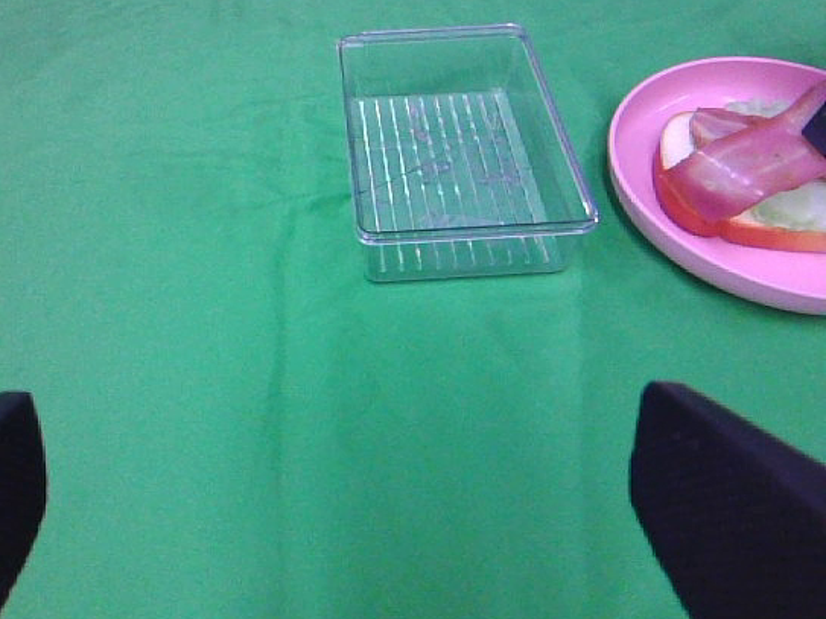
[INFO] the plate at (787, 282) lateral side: Right
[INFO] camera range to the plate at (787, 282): 437 mm
